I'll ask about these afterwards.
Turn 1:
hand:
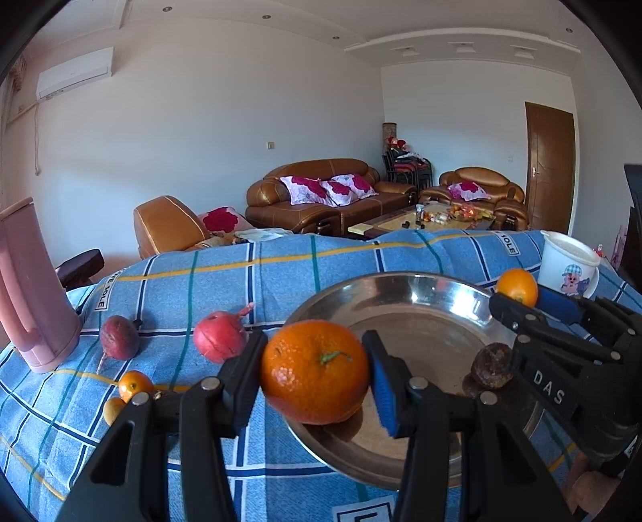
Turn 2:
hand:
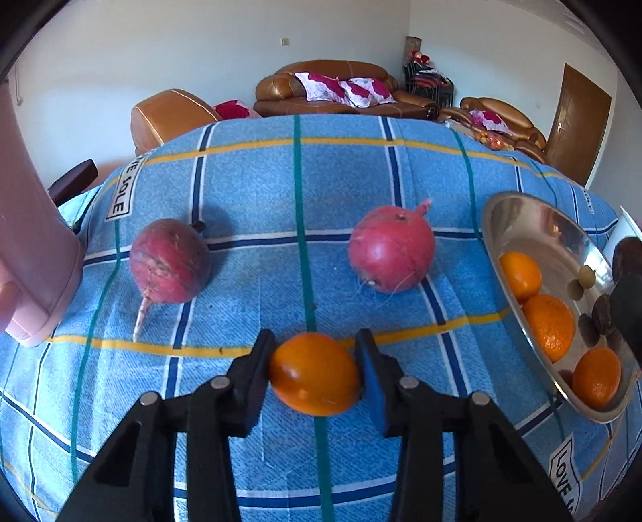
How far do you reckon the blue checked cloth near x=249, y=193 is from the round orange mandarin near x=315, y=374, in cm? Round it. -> 14 centimeters
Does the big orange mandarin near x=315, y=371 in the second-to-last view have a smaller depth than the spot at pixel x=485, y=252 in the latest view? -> yes
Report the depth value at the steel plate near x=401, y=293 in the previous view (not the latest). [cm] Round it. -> 27 centimeters
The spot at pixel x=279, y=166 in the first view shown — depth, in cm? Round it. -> 269 centimeters
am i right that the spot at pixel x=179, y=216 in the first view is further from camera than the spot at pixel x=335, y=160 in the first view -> no
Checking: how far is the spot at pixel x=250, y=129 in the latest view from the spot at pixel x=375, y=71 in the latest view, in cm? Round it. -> 337 centimeters
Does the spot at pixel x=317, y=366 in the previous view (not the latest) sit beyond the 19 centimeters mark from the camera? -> no
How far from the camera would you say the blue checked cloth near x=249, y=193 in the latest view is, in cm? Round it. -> 17 centimeters
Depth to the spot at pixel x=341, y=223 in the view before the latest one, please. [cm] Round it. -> 220 centimeters
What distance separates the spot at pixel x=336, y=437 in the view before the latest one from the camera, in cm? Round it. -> 14 centimeters
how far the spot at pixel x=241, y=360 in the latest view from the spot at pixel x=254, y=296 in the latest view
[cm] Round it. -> 6 centimeters
